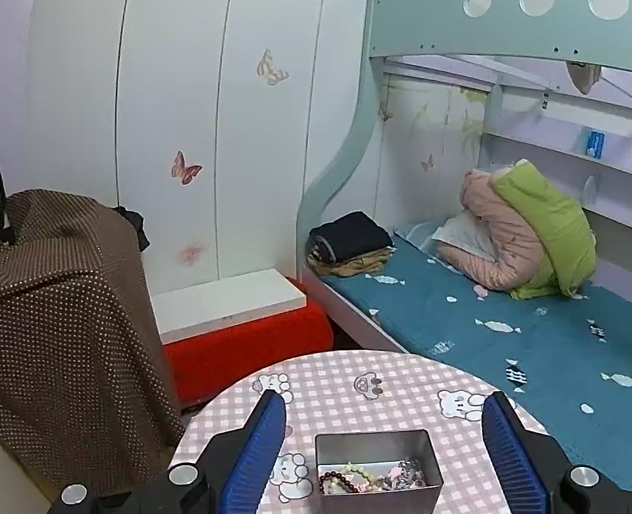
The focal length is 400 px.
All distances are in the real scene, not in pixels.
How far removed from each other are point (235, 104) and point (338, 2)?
62.6 cm

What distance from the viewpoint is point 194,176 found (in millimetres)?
1473

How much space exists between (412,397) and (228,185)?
120.1 cm

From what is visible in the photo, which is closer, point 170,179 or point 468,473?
point 468,473

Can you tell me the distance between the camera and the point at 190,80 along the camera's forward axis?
4.356 feet

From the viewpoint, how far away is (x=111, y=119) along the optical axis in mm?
1237

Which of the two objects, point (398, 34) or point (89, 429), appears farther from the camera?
point (398, 34)

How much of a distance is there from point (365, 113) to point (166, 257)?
1048mm

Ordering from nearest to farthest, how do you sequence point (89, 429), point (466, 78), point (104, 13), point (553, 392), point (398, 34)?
1. point (89, 429)
2. point (553, 392)
3. point (104, 13)
4. point (398, 34)
5. point (466, 78)

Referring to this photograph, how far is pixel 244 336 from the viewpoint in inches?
55.42

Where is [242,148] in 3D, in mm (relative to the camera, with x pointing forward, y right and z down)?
(1527, -303, -433)

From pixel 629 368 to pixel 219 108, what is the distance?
1773mm

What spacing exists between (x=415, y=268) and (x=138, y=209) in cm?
118.5

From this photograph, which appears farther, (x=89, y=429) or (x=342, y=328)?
(x=342, y=328)

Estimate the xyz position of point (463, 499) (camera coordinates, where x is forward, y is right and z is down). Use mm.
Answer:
(406, 177, 306)

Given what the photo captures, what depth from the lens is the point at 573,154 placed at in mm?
1553

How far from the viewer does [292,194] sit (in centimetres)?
170.5

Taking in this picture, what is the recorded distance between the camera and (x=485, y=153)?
2137 millimetres

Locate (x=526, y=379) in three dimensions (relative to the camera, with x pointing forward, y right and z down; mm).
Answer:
(1011, 616, 359)

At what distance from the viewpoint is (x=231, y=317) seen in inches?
55.66

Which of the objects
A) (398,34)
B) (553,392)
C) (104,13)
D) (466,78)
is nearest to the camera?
(553,392)

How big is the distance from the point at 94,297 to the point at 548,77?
2.172 metres

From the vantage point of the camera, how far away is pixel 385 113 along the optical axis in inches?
69.41
